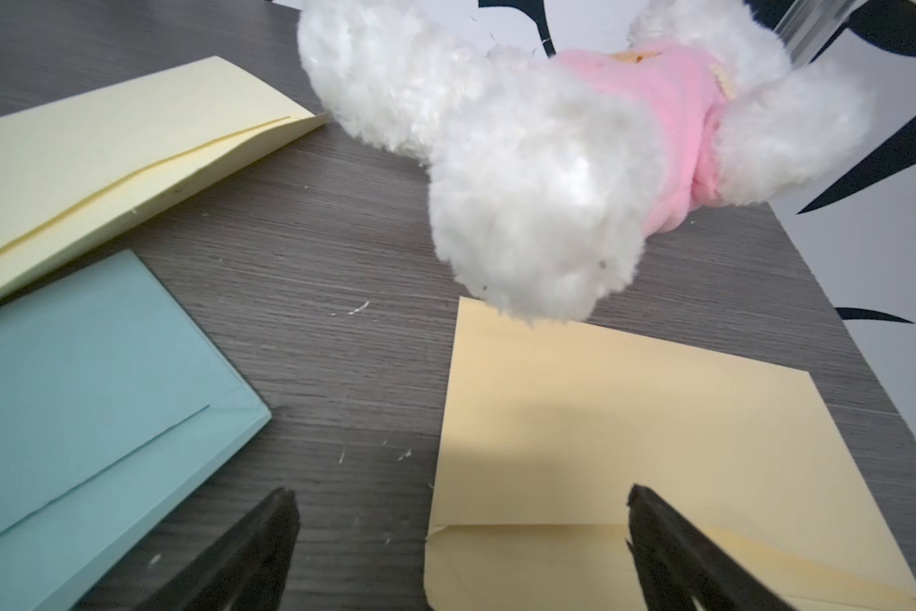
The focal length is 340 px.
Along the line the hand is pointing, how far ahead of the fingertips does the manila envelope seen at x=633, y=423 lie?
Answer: 6.0cm
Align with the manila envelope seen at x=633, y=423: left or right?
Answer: right
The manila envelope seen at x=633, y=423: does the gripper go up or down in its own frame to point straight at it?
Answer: down
